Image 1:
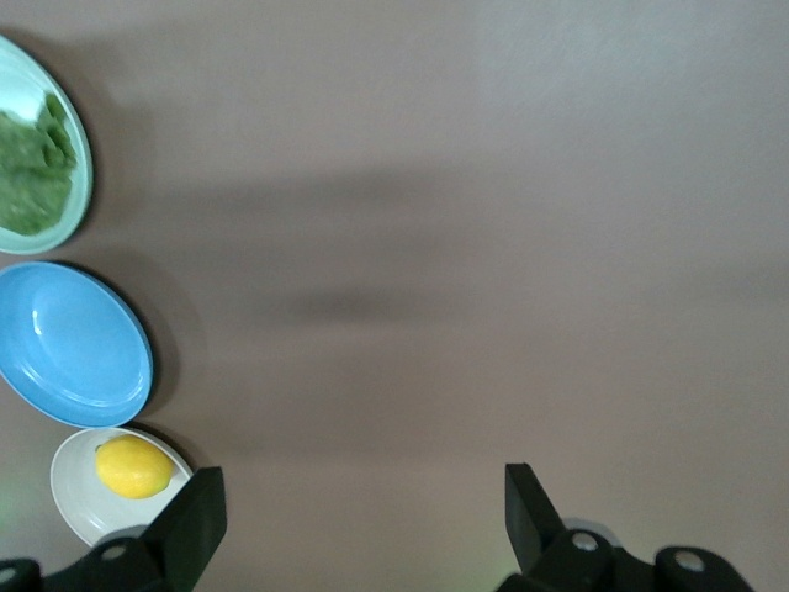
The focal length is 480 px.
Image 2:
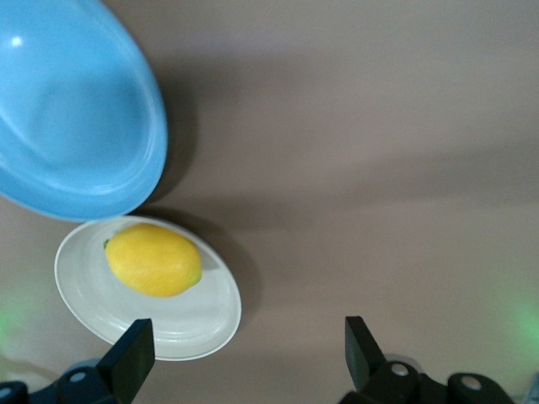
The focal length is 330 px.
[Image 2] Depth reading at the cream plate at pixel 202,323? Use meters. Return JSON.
{"value_m": 0.384}
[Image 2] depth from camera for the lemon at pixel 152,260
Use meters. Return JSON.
{"value_m": 0.283}
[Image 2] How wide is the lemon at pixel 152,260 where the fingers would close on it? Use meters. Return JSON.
{"value_m": 0.061}
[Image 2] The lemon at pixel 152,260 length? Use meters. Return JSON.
{"value_m": 0.091}
